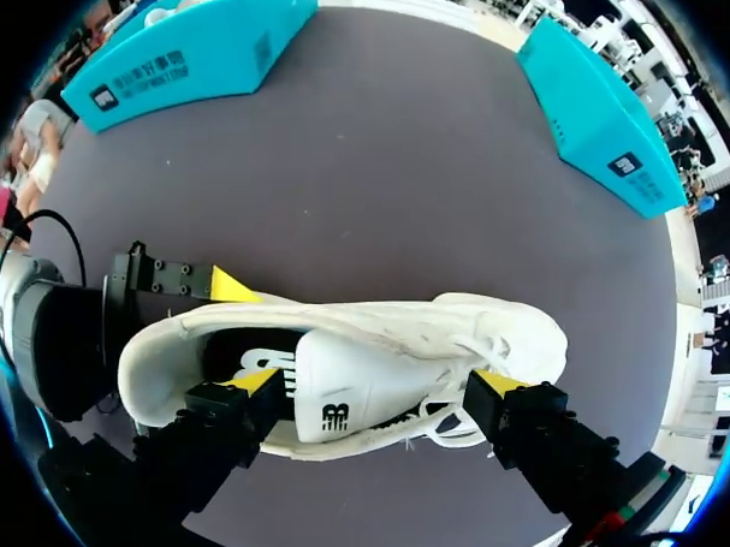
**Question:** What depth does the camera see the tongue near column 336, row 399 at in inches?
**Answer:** 3.7

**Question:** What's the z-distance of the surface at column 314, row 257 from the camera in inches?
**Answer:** 7.7

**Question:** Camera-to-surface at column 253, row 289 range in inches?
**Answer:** 7.3

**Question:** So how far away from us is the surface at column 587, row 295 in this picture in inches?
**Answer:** 8.8

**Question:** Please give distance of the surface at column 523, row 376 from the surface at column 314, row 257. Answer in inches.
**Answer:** 7.0

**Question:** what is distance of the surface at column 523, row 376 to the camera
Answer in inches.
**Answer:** 5.4

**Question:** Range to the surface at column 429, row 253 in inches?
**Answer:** 8.1

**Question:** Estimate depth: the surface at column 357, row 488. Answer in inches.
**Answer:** 6.5

